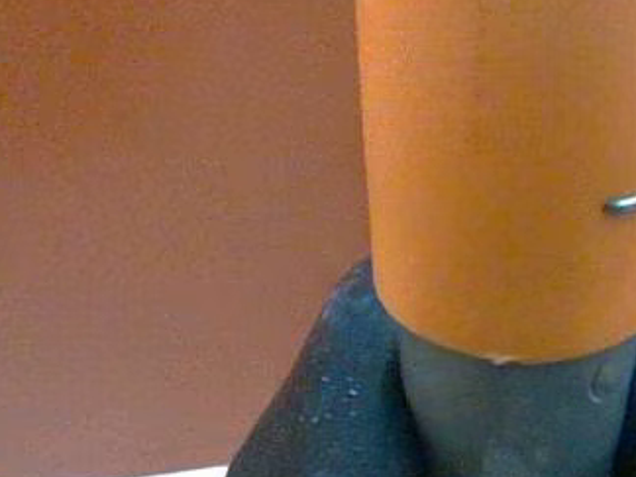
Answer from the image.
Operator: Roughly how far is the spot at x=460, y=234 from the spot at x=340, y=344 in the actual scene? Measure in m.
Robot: 0.019 m
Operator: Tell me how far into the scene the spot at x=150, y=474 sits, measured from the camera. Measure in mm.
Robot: 1101 mm
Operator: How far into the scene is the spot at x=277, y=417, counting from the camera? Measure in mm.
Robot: 68 mm
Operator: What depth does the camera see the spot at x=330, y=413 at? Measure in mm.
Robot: 64 mm
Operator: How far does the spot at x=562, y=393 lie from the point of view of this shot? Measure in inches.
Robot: 2.3 in
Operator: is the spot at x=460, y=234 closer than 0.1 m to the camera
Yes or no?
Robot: yes
